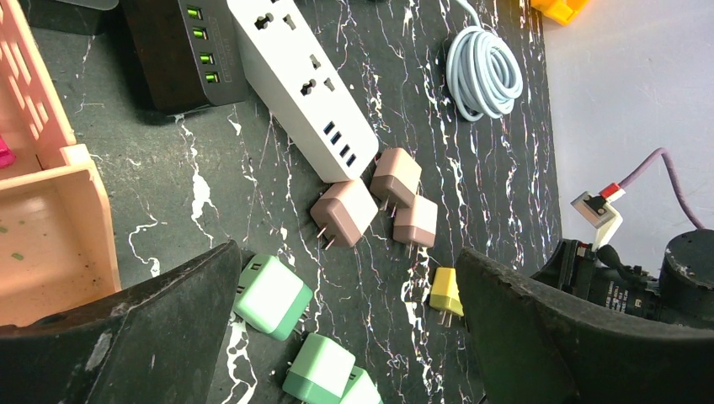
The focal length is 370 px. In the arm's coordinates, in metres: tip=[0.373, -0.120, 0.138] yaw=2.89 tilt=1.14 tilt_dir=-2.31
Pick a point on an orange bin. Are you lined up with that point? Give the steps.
Orange bin: pixel (58, 252)
Where the gripper would land, going straight down: (212, 239)
Gap right in the picture ≈ -0.079 m
Gap up in the picture ≈ -0.005 m
Picture right, in the arm's axes = (cos(yaw), sin(yaw)) = (cos(2.89), sin(2.89)) = (-0.969, 0.249)
Picture up, in the arm's axes = (-sin(yaw), cos(yaw)) = (-0.249, -0.969)
Move = gap right × picture right + gap up × picture up = -0.079 × (-0.969, 0.249) + (-0.005) × (-0.249, -0.969) = (0.078, -0.015) m
New position = tip + move = (0.373, -0.120) + (0.078, -0.015) = (0.451, -0.135) m
Distance to move = √(0.078² + (-0.015)²) = 0.079 m
Lined up (within 0.02 m)? 0.079 ≥ 0.02, so no
